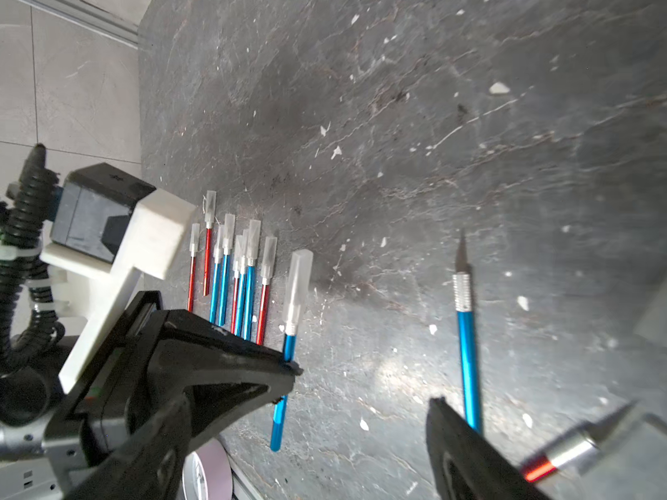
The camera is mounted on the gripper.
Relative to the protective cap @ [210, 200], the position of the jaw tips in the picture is lower.
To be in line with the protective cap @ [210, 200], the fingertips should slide 14.0 cm to the left.
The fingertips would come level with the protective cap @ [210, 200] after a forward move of 30.6 cm.
